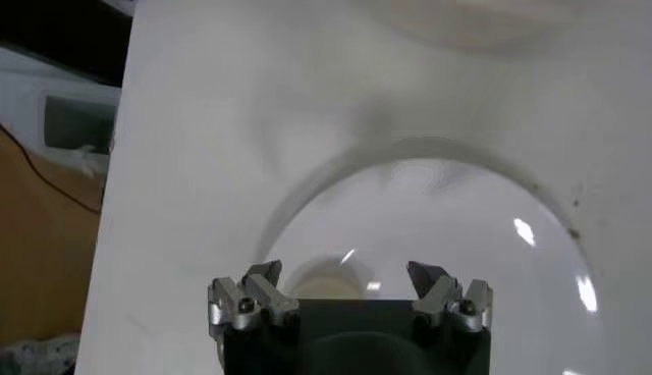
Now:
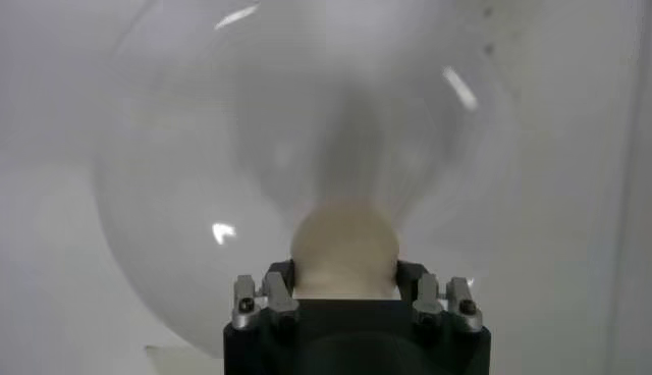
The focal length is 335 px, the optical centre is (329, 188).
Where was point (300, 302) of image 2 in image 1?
on the gripper
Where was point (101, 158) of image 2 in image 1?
hidden
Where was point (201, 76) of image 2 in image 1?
[336, 252]
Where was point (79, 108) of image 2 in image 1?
[235, 266]
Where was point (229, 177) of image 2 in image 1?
hidden
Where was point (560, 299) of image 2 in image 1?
out of view
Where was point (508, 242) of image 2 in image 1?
out of view
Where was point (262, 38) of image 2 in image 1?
[388, 224]
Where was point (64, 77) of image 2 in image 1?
[228, 242]
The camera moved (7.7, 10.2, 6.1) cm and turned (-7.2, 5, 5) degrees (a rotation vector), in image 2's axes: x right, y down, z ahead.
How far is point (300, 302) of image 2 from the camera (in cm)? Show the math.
In image 1: it moves with the camera, so can't triangulate
Depth ≈ 16.1 cm
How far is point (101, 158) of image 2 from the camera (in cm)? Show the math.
In image 1: hidden, so can't triangulate
Depth ≈ 23.5 cm
